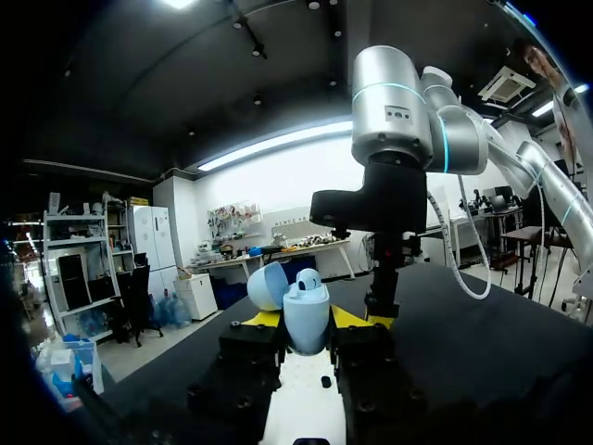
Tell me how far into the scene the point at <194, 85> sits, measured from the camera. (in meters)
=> Approximately 1.885 m.
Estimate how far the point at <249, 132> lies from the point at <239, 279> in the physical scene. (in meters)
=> ~2.593 m
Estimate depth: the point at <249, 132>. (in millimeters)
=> The point at <249, 132> sits about 2978 mm away.
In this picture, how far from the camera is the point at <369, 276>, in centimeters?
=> Close to 63.1 cm.
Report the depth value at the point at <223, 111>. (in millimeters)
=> Somewhere near 2695 mm.
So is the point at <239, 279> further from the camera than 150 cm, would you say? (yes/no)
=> yes
